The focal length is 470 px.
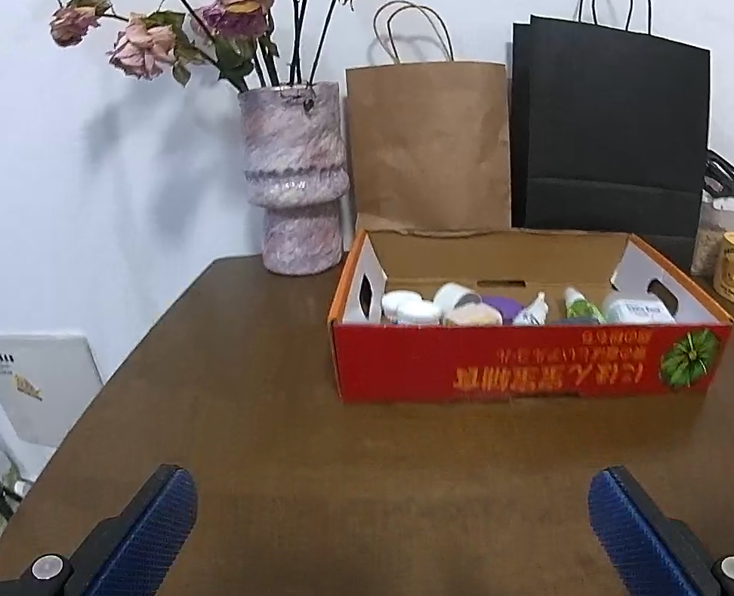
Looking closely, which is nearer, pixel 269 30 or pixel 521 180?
pixel 269 30

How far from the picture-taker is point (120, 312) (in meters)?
0.770

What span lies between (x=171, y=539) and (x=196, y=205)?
65.7 centimetres

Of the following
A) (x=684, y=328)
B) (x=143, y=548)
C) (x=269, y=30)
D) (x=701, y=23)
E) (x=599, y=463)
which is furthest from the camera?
(x=701, y=23)

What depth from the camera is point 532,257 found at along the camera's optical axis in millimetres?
517

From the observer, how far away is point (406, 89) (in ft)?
1.764

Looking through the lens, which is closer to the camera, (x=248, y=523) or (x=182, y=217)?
(x=248, y=523)

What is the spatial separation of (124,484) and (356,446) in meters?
0.170

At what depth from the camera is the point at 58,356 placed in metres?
0.818

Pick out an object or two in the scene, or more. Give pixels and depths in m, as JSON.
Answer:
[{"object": "red cardboard box", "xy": [527, 367], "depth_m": 0.323}, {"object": "brown paper bag", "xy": [429, 148], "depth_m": 0.555}, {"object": "black paper bag", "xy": [610, 133], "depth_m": 0.478}]

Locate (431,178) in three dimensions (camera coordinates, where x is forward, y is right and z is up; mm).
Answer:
(565, 79, 150)

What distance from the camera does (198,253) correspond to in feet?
2.320

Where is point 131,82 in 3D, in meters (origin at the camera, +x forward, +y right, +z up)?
(0.597, -0.364, 0.336)

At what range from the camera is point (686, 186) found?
48.5 centimetres

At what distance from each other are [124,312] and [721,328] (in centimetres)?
86.9

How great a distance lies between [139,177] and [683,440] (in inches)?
30.34

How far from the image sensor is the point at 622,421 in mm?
305

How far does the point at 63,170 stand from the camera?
0.658 metres
